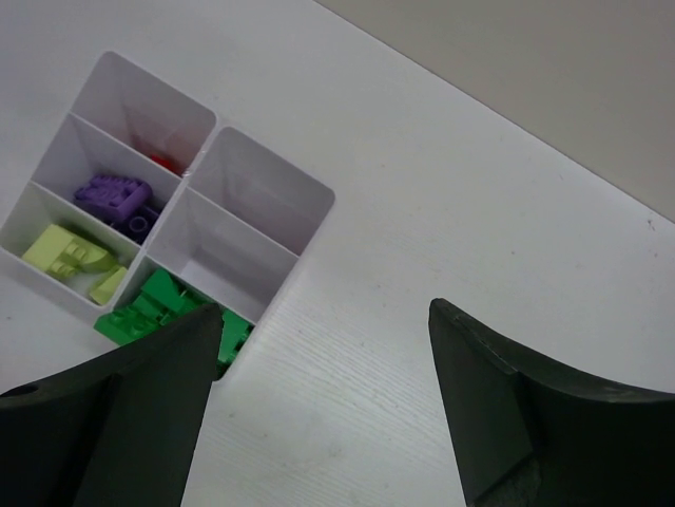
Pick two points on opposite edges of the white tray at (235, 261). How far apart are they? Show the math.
True size ≈ 20.4 cm
Edges: (45, 154), (275, 293)
Apparent size = √((275 - 45)² + (293 - 154)²) = 269 px
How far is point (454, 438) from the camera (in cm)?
11.8
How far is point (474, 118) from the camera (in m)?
0.51
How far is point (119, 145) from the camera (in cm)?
28.5
